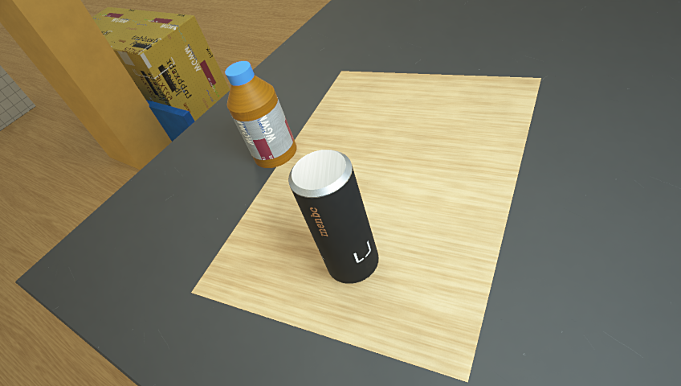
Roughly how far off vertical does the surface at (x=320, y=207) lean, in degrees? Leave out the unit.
0

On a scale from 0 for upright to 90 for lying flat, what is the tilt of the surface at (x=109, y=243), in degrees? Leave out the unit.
90

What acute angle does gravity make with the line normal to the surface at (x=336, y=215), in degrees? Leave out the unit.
90

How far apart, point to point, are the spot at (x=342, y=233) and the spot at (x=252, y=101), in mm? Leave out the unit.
223

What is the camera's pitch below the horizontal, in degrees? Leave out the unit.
45

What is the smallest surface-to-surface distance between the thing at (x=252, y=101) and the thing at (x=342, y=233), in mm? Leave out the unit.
164

